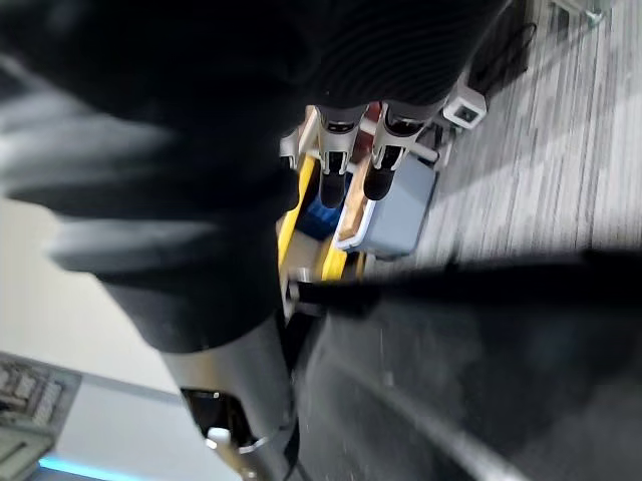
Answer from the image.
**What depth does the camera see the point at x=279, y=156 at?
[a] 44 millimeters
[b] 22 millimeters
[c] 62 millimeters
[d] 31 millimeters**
[c] 62 millimeters

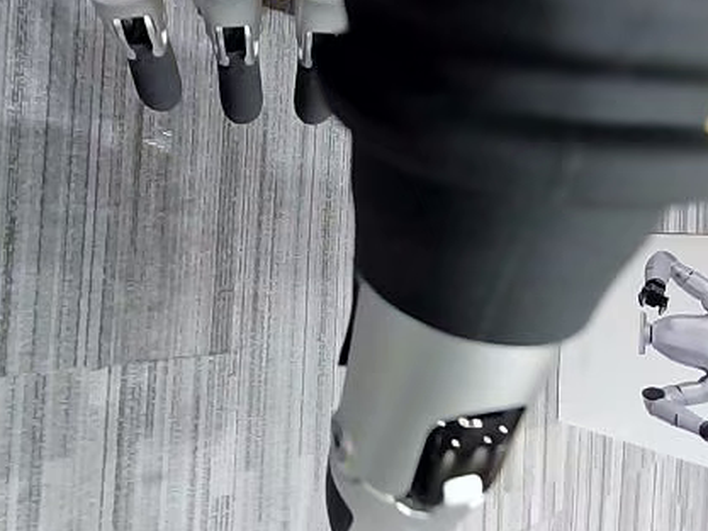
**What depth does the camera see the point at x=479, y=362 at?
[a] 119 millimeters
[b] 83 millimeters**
[b] 83 millimeters

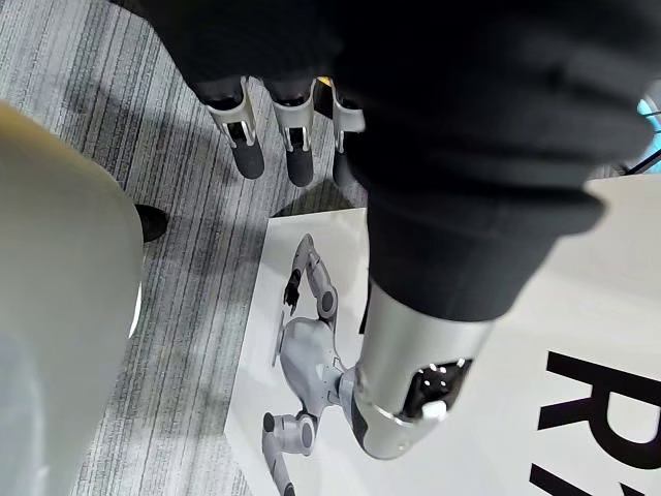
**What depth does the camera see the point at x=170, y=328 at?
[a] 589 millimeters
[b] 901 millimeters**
[a] 589 millimeters

